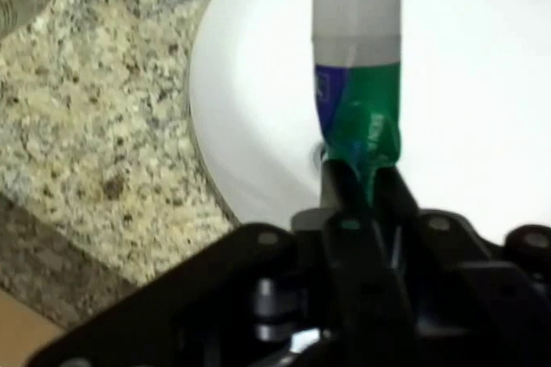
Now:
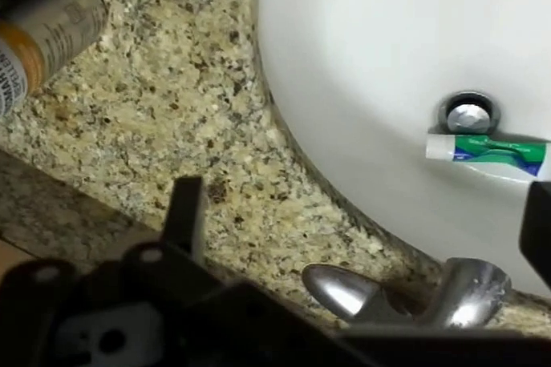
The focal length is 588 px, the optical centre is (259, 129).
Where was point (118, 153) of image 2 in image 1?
[18, 134]
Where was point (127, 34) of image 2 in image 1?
[64, 22]
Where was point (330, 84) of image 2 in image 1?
[247, 110]
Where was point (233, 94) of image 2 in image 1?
[157, 101]
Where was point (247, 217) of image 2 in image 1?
[137, 217]
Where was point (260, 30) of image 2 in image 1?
[194, 48]
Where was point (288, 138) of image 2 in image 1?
[196, 150]
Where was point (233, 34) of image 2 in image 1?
[173, 46]
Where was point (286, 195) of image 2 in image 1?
[181, 202]
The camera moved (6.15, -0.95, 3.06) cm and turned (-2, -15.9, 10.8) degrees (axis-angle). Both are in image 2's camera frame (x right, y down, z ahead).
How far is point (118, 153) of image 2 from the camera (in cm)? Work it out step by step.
Match in image 1: (18, 134)
Lens distortion: small
With the camera's turn undone = (18, 134) rotated by (2, 15.9, -10.8) degrees = (195, 141)
Shift in x = 195 - 118 = 77 px
Pixels from centre = 195 - 259 = -64 px
Depth = (focal length * move right - pixels from centre * move ahead) / shift = (588 * 6.15 - (-64) * 3.06) / 77 = (3616.2 - (-195.84)) / 77 = 3812.04 / 77 = 49.5 cm
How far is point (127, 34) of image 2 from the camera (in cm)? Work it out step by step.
Match in image 1: (64, 22)
Lens distortion: small
With the camera's turn undone = (64, 22) rotated by (2, 15.9, -10.8) degrees = (215, 29)
Shift in x = 215 - 127 = 88 px
Pixels from centre = 215 - 259 = -44 px
Depth = (focal length * move right - pixels from centre * move ahead) / shift = (588 * 6.15 - (-44) * 3.06) / 88 = (3616.2 - (-134.64)) / 88 = 3750.84 / 88 = 42.6 cm
